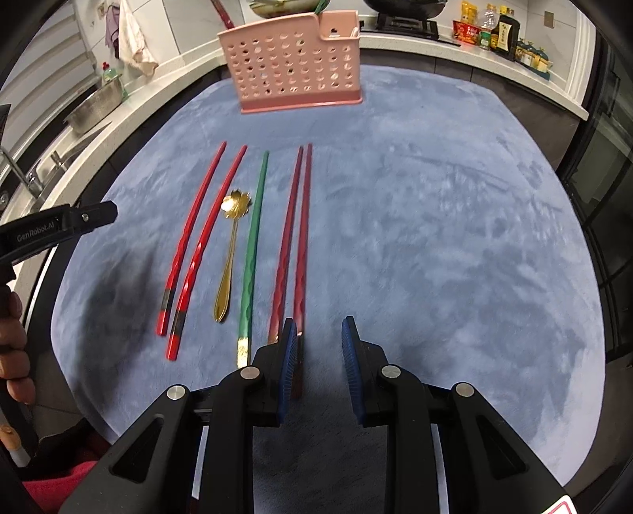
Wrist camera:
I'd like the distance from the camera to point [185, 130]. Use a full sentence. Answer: In this image, the depth of point [185, 130] is roughly 33.2 centimetres.
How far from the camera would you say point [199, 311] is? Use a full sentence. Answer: Point [199, 311] lies at roughly 17.0 centimetres from the camera.
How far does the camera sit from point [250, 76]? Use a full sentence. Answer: Point [250, 76] has a depth from the camera of 26.1 centimetres.
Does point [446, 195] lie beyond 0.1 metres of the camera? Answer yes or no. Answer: Yes
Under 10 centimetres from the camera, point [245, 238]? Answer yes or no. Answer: No
